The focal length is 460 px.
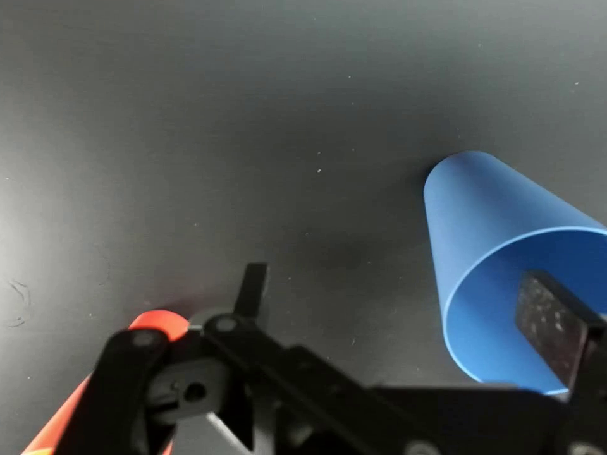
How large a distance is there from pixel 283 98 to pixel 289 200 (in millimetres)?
74

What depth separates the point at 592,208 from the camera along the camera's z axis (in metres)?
0.335

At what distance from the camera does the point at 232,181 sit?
0.343 m

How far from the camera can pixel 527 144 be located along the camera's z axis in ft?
1.039

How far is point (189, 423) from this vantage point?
0.468m

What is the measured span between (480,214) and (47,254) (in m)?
0.340

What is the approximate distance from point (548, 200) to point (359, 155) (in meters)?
0.144

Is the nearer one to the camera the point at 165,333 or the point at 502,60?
the point at 165,333

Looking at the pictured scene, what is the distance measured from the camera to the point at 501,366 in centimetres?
22.8

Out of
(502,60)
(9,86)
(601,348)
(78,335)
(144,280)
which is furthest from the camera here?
(78,335)

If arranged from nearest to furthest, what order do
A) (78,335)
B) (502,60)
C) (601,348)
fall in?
(601,348) < (502,60) < (78,335)

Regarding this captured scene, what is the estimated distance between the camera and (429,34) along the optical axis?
0.290 metres

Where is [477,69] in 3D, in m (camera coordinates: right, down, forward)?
(0.111, -0.102, 0.297)

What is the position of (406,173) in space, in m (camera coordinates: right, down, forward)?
(0.074, -0.039, 0.332)

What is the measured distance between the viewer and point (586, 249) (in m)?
0.231

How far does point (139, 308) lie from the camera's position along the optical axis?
403 mm

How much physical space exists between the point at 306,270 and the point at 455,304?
0.478 ft

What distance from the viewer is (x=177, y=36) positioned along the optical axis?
0.301 metres

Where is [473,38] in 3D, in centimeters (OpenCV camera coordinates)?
(10.7, -11.8, 29.0)

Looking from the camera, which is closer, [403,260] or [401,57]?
[401,57]

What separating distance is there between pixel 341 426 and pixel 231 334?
43 mm

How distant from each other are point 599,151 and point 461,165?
0.105m

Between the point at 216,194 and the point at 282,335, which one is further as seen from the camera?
the point at 282,335
